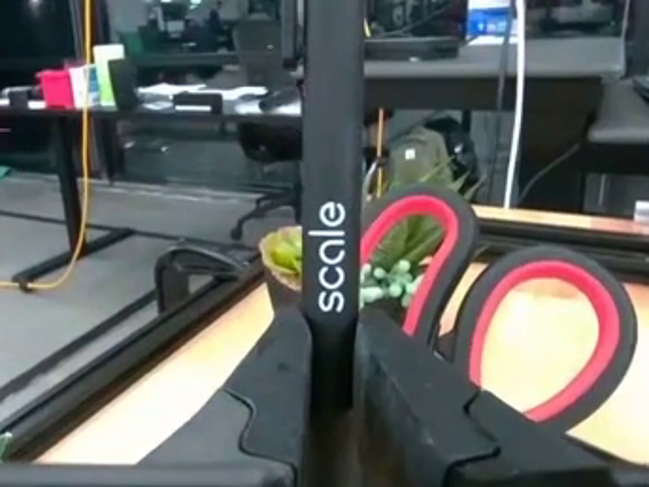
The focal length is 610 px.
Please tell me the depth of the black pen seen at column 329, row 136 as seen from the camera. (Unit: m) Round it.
0.09 metres
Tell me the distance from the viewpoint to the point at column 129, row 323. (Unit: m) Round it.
2.23 metres
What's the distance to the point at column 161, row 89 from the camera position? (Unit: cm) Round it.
239 centimetres
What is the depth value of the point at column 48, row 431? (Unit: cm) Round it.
32 centimetres
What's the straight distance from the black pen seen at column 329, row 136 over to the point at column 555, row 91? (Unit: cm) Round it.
80 centimetres
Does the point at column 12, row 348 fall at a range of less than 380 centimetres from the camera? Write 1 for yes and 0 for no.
1
